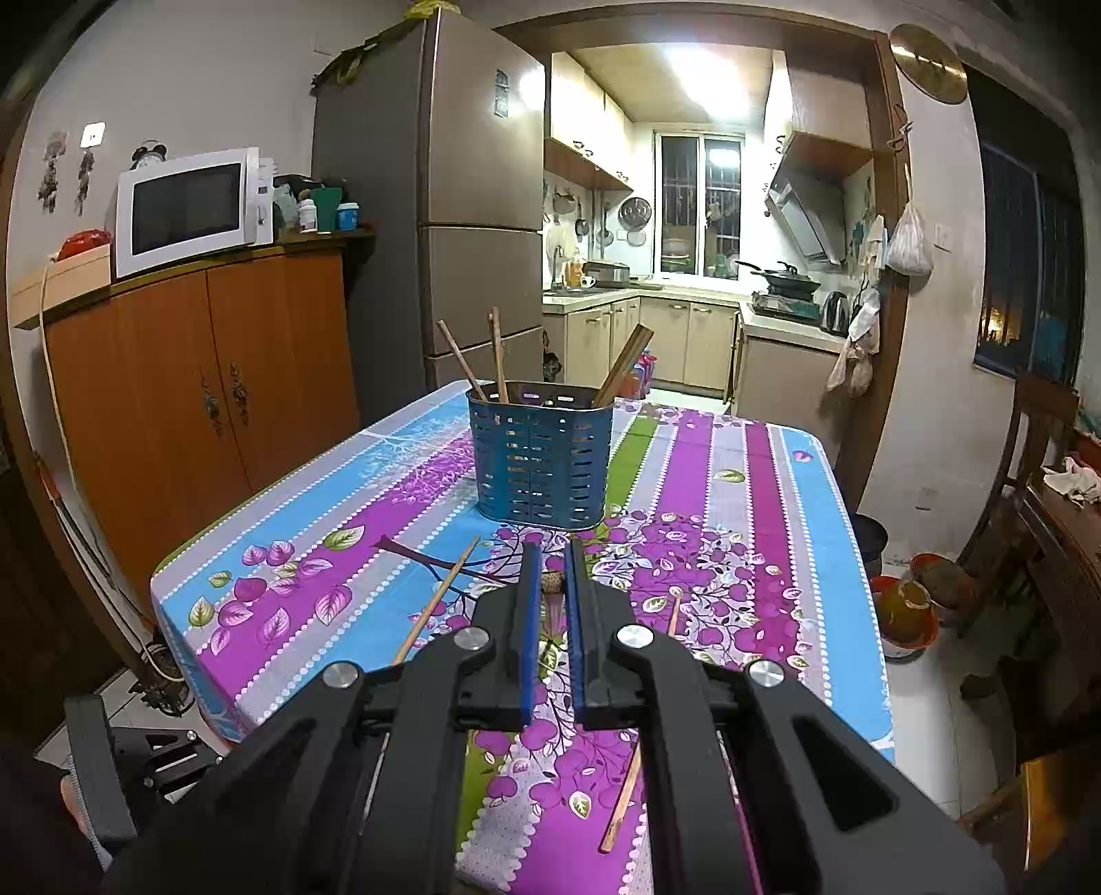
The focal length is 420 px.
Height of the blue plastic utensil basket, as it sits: 14cm
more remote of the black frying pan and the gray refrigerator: the black frying pan
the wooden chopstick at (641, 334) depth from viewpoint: 41cm
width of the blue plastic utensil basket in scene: 14cm
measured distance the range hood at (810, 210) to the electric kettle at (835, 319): 65cm
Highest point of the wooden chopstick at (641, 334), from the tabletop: 20cm
